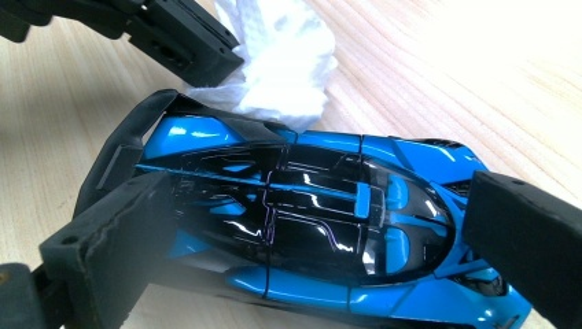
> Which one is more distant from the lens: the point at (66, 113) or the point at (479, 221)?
The point at (66, 113).
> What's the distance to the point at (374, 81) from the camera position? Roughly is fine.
160 millimetres.
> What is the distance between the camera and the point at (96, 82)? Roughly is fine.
168 millimetres.
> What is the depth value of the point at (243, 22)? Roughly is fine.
124 millimetres.
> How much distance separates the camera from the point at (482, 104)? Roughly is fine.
150 millimetres.
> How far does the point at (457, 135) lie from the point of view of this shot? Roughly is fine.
141 millimetres.
